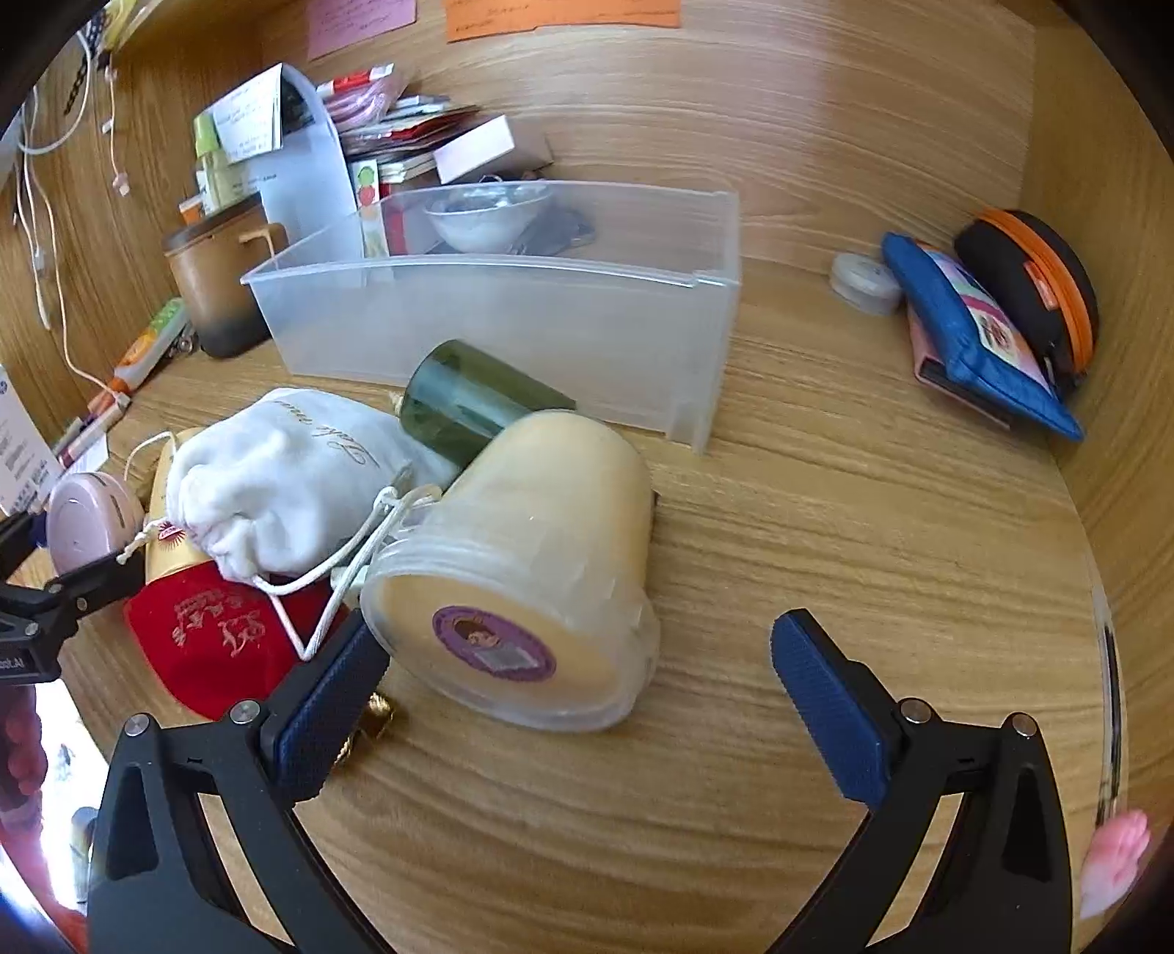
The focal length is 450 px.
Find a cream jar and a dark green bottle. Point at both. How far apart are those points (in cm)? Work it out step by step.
Cream jar: at (529, 580), depth: about 7.2 cm
Dark green bottle: at (470, 401), depth: about 14.2 cm
Difference in the image plane: about 5.1 cm
Depth difference = 14.2 - 7.2 = 7.0 cm
Straight-line distance = sqrt(difference in the image plane^2 + depth difference^2) = sqrt(5.1^2 + 7.0^2) = 8.7 cm
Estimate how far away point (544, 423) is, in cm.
11.7
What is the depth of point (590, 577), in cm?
7.8
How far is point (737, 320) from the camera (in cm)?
26.5
